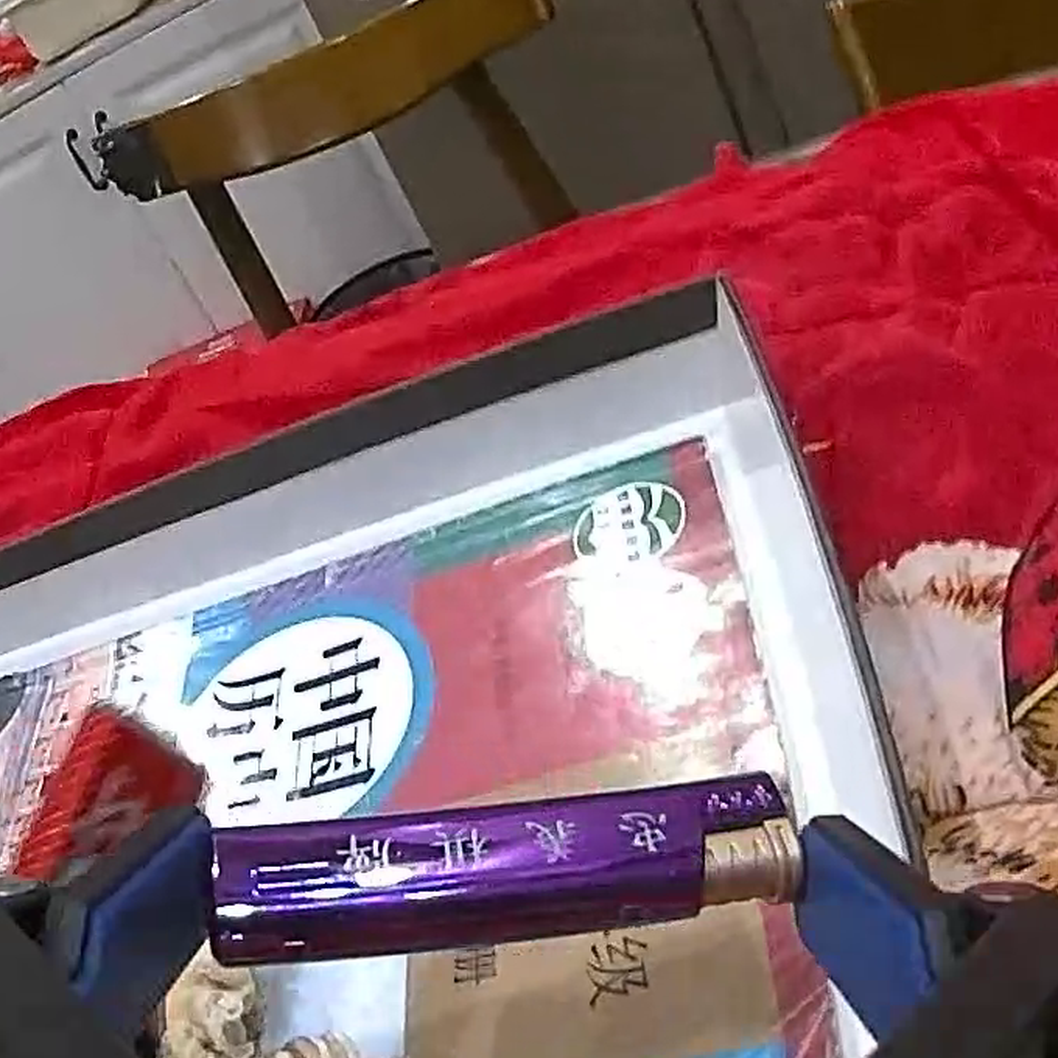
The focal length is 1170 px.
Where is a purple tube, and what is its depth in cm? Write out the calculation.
Pixel: (624, 856)
Edges: (215, 902), (704, 850)
Span in the image = √((704 - 215)² + (902 - 850)²) = 492 px
Actual span ≈ 6.0 cm
Distance from the camera = focal length · actual span / span in the image = 1170 · 6.0 / 492 = 14.3 cm
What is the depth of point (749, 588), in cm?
26.1
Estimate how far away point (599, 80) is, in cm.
124.7
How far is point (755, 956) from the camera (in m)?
0.198
